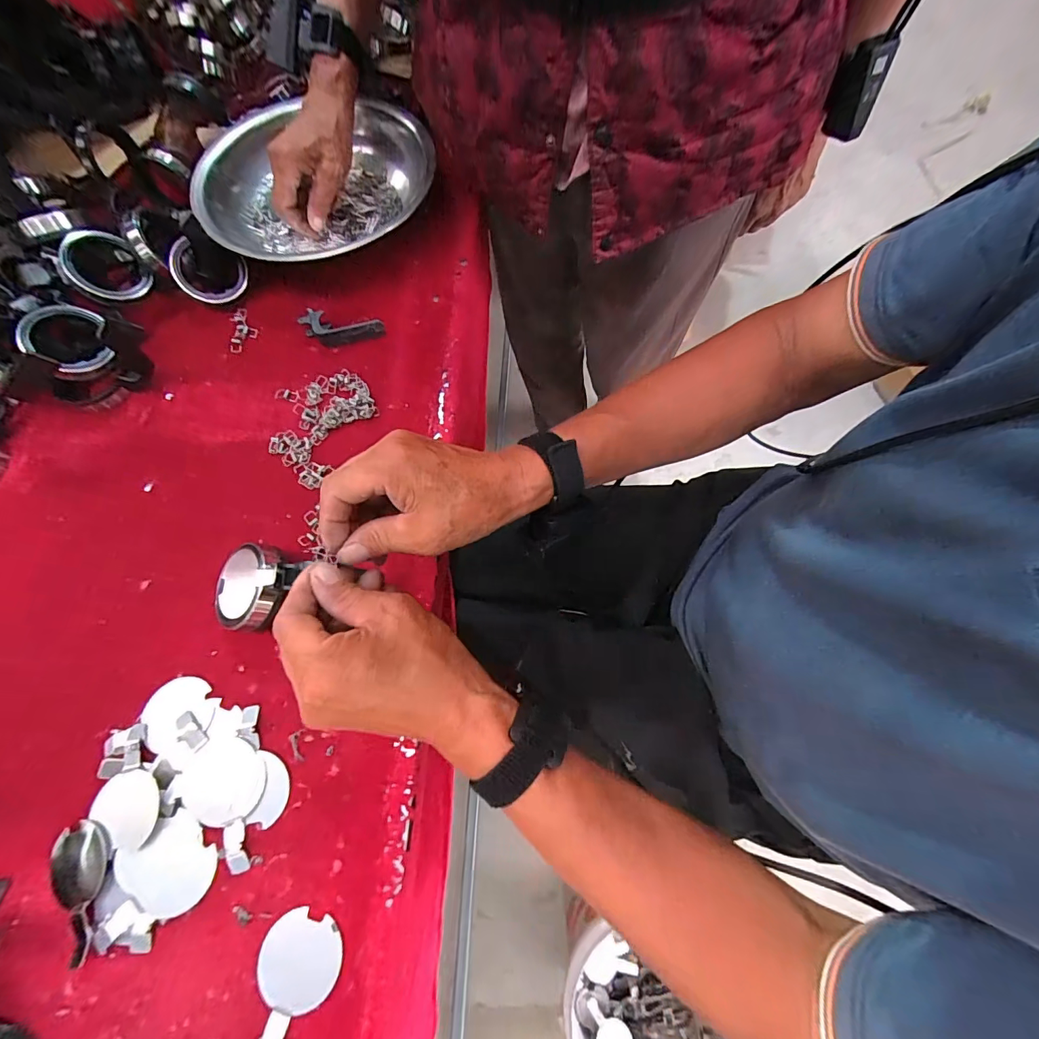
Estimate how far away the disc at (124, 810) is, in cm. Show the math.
Opposite edges: (131, 769), (131, 851)
Actual span ≈ 5.9 cm
Span in the image = 851 − 769 = 82 px
Focal length ≈ 450 px
Depth = focal length × actual span / span in the image = 450 × 5.9 / 82 = 32.4 cm
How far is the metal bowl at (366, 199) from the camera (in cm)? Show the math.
Opposite edges: (190, 179), (433, 179)
Actual span ≈ 27.0 cm
Span in the image = 433 − 190 = 243 px
Depth = focal length × actual span / span in the image = 450 × 27.0 / 243 = 50.0 cm
